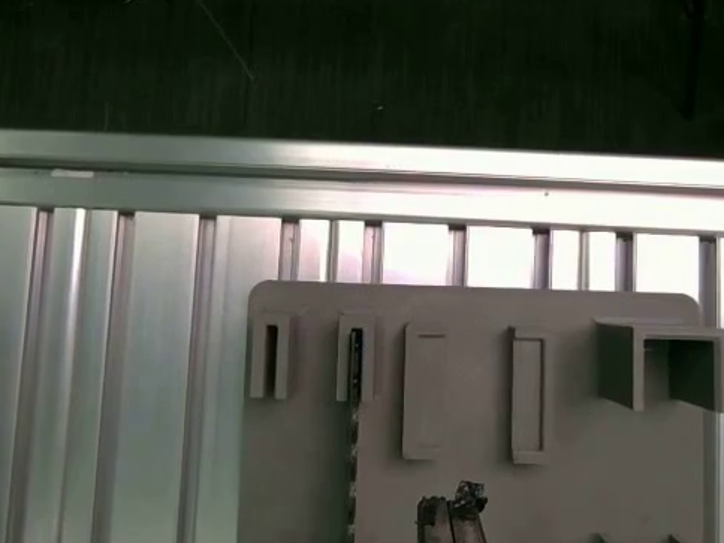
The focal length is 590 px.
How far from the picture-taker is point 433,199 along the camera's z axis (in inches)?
10.97

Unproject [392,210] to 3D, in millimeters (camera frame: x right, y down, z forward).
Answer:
(15, -29, 279)

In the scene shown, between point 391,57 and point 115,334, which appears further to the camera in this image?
point 391,57

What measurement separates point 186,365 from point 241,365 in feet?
0.085

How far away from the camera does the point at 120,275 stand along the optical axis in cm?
28.4

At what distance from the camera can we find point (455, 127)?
1.069 meters

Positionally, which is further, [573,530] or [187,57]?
[187,57]

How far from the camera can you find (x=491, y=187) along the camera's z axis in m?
0.279

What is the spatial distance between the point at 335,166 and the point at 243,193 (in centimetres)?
4.6

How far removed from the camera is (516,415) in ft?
0.842

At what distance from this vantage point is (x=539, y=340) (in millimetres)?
258

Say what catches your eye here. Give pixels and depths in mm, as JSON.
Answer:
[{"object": "grey fixture", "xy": [572, 515], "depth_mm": 263}]

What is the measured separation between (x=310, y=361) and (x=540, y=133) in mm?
913

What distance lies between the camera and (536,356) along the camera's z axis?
257 millimetres

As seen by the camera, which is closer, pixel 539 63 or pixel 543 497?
pixel 543 497

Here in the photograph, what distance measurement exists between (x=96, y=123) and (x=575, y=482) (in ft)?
3.605

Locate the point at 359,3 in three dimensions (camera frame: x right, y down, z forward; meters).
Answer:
(-0.004, -0.509, 1.105)

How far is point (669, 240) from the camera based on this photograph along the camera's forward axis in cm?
27.1
